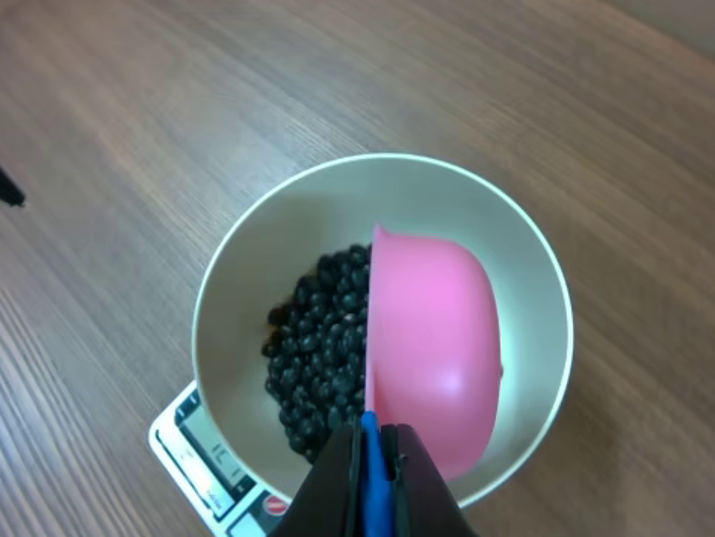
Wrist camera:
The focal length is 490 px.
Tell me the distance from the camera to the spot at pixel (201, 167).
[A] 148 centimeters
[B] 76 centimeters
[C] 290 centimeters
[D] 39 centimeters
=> D
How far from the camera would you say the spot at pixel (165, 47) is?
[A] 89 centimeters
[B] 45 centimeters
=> B
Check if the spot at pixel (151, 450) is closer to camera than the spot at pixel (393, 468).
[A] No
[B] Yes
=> A
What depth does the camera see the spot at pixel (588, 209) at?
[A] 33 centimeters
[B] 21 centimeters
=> A
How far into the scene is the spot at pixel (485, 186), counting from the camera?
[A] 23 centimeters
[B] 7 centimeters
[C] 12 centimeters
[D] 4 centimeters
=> A
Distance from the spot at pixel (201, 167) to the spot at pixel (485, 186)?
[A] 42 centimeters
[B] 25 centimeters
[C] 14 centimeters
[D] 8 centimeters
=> B
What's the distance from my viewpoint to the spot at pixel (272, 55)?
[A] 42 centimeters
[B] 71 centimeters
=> A
